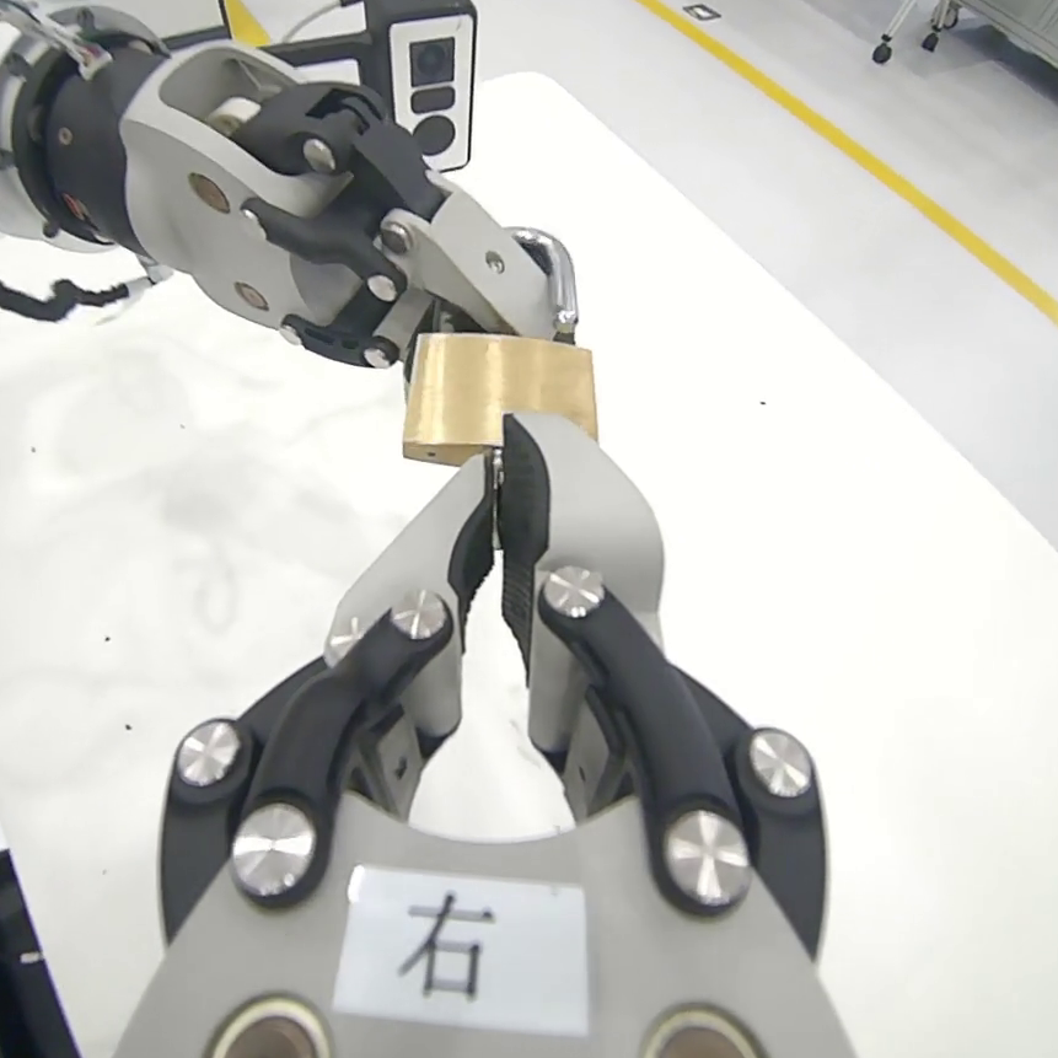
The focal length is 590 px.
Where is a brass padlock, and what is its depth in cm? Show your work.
Position in the image: (470, 380)
Endpoints: (408, 399), (594, 399)
Apparent size = 594 - 408 = 186 px
Real size ~ 4.4 cm
Depth = focal length * real size / apparent size = 590 * 4.4 / 186 = 14.0 cm
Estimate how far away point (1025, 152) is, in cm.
207.4
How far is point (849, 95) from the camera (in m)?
2.161
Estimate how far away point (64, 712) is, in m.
0.293
